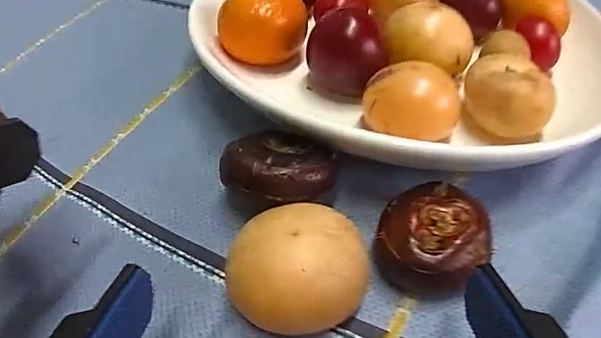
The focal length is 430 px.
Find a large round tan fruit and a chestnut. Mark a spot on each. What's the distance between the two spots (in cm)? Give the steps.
Large round tan fruit: pixel (296, 270), depth ~ 12.3 cm
Chestnut: pixel (432, 232), depth ~ 14.0 cm
Gap across the image ~ 4.6 cm
Depth gap = 14.0 - 12.3 = 1.7 cm
Distance = sqrt(gap across the image**2 + depth gap**2) = sqrt(4.6**2 + 1.7**2) = 4.9 cm
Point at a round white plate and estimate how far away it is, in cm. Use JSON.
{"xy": [593, 77], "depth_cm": 20.7}
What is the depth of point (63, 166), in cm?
19.6
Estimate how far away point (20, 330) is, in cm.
13.3
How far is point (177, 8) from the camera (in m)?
0.312
